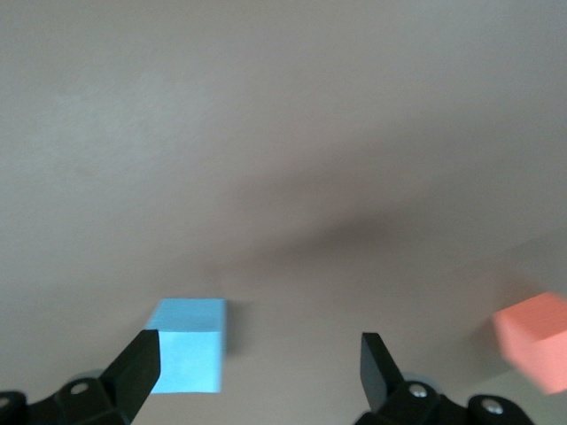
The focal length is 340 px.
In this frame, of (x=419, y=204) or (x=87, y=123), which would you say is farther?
(x=419, y=204)

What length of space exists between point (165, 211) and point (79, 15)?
17.6 centimetres

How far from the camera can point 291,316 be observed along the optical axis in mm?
353

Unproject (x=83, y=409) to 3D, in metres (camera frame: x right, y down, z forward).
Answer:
(-0.057, 0.055, 0.096)

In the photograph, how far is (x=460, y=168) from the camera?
33.5 centimetres

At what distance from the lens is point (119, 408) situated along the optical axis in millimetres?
114

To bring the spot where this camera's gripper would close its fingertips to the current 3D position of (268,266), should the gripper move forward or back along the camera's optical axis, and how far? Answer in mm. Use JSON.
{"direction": "forward", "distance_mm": 176}

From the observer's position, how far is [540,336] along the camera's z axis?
0.322 meters

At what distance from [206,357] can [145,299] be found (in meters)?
0.097

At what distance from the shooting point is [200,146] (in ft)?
1.018

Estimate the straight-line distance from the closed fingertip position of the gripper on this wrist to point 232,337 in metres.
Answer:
0.205

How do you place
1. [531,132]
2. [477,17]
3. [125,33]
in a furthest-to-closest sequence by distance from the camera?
[531,132] > [477,17] > [125,33]

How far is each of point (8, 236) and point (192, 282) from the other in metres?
0.172

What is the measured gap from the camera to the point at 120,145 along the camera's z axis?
0.304 m

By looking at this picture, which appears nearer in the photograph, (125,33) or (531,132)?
(125,33)

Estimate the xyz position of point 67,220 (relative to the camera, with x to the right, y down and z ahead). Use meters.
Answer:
(-0.201, 0.006, 0.313)

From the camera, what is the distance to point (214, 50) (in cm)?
29.5

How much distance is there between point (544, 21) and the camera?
12.32 inches

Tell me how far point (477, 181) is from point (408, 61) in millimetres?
136

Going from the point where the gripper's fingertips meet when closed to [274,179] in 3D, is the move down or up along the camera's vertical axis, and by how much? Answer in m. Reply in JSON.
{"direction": "up", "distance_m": 0.092}

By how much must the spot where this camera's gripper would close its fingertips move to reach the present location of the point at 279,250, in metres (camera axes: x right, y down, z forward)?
(0.005, -0.024, 0.173)

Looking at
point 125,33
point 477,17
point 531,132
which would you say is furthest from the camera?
point 531,132

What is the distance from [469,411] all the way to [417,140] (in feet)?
0.894

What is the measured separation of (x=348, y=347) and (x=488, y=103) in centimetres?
28.3

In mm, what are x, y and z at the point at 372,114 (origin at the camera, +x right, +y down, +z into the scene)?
(80, -92, 318)

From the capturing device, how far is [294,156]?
32.0 cm
